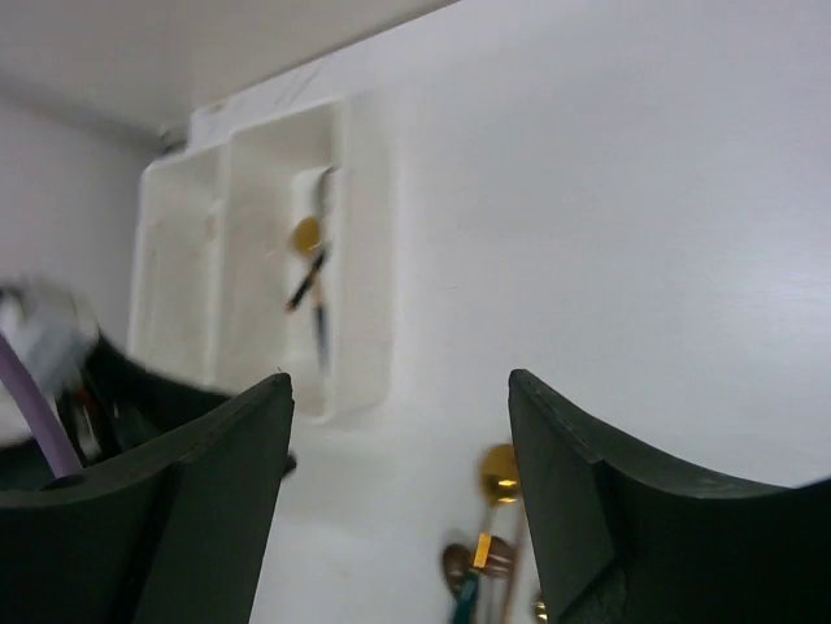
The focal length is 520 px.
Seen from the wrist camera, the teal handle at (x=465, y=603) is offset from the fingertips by 42 millimetres to the right.
